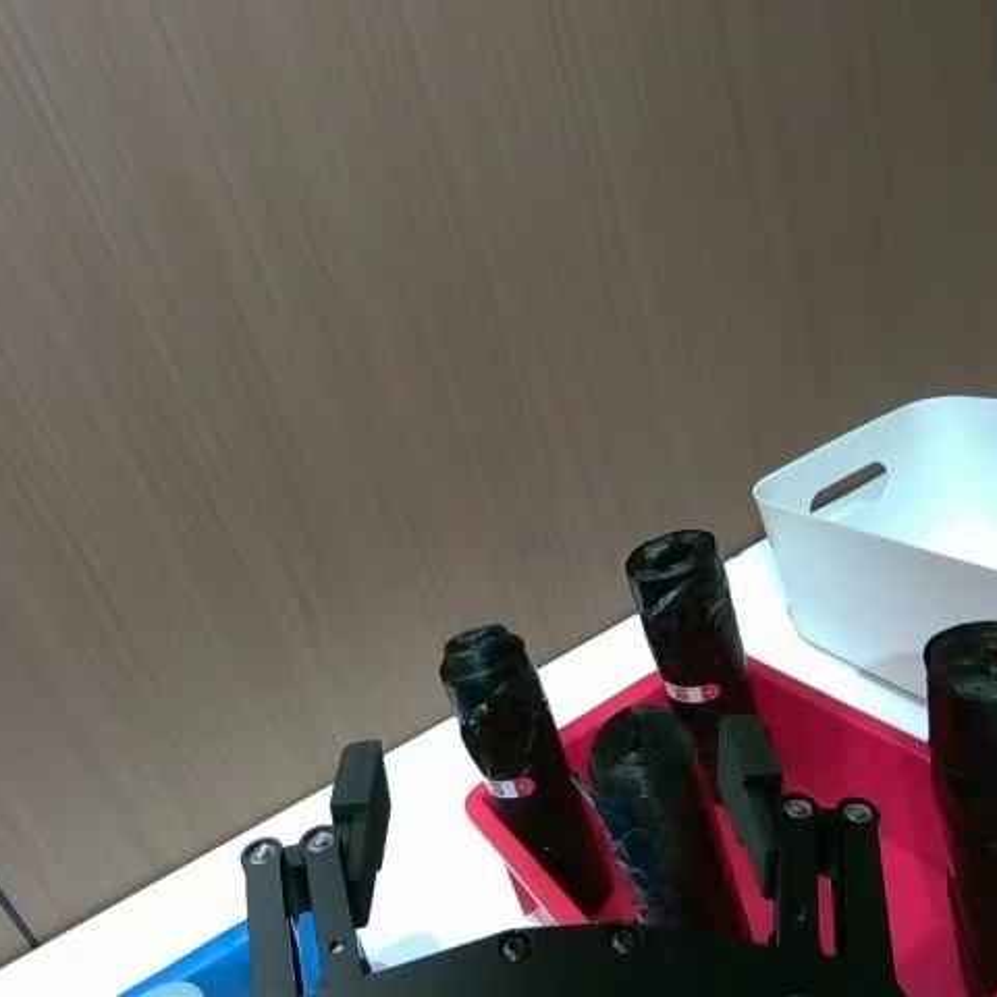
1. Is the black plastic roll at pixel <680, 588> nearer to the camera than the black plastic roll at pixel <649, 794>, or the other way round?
black plastic roll at pixel <649, 794>
